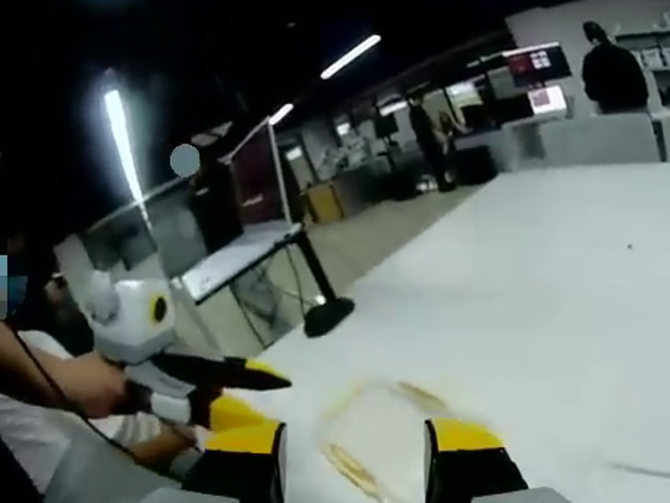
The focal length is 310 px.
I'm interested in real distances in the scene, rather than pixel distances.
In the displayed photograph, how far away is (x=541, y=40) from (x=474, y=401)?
534.7 centimetres

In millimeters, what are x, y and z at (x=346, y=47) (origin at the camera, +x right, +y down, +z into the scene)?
(135, -3085, 3954)

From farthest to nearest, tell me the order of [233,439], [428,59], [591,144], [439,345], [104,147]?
1. [428,59]
2. [104,147]
3. [591,144]
4. [439,345]
5. [233,439]

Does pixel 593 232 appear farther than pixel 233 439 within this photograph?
Yes

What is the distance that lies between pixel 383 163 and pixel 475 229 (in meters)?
4.517

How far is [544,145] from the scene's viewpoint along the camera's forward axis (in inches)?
34.46

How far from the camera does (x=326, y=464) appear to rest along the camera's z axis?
0.251m

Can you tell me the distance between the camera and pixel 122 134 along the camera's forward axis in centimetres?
299.7

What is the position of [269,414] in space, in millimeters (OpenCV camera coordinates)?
(-88, 209, 357)

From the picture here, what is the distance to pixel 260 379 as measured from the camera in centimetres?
27.2

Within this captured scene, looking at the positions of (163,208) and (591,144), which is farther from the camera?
(163,208)

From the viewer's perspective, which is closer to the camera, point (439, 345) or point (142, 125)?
point (439, 345)

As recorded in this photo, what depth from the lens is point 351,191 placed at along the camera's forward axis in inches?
197.71

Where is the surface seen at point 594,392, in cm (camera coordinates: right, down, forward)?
(22.9, 12.0, 18.1)

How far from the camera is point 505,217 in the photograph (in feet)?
2.106

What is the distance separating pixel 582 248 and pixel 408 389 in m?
0.365

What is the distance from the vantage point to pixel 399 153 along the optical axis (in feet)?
15.480

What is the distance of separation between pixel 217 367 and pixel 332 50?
15.691ft

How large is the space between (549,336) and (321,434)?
0.273 m

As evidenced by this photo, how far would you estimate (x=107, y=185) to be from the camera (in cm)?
397.3

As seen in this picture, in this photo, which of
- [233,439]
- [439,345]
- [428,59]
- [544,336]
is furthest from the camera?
[428,59]

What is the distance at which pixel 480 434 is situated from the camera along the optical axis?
0.265 feet

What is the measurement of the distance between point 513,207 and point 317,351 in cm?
58.7
